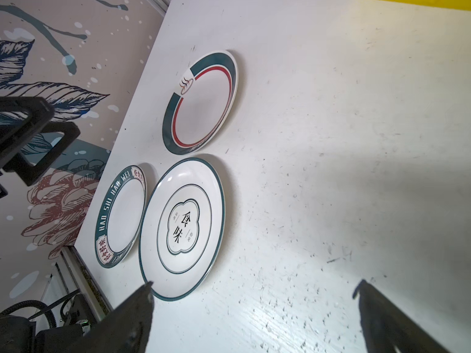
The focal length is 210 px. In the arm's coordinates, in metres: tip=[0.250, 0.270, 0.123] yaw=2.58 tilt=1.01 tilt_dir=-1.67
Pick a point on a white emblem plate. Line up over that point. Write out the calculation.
White emblem plate: at (183, 227)
Where the gripper would land: (329, 281)
Gap right in the picture ≈ -0.198 m
Gap up in the picture ≈ 0.061 m
Picture right, in the arm's axes = (cos(yaw), sin(yaw)) = (cos(2.58), sin(2.58)) = (-0.846, 0.533)
Picture up, in the arm's axes = (-sin(yaw), cos(yaw)) = (-0.533, -0.846)
Move = gap right × picture right + gap up × picture up = -0.198 × (-0.846, 0.533) + 0.061 × (-0.533, -0.846) = (0.135, -0.157) m
Goal = tip + move = (0.250, 0.270) + (0.135, -0.157) = (0.385, 0.113) m
Distance to move = √(0.135² + (-0.157)²) = 0.207 m
Already lined up (within 0.02 m)? 0.207 ≥ 0.02, so no
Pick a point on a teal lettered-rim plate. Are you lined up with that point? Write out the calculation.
Teal lettered-rim plate: at (120, 215)
Where the gripper would land: (329, 281)
Gap right in the picture ≈ -0.401 m
Gap up in the picture ≈ 0.104 m
Picture right, in the arm's axes = (cos(yaw), sin(yaw)) = (cos(2.58), sin(2.58)) = (-0.846, 0.533)
Picture up, in the arm's axes = (-sin(yaw), cos(yaw)) = (-0.533, -0.846)
Move = gap right × picture right + gap up × picture up = -0.401 × (-0.846, 0.533) + 0.104 × (-0.533, -0.846) = (0.284, -0.302) m
Goal = tip + move = (0.250, 0.270) + (0.284, -0.302) = (0.534, -0.032) m
Distance to move = √(0.284² + (-0.302)²) = 0.415 m
Lined up (within 0.02 m)? 0.415 ≥ 0.02, so no
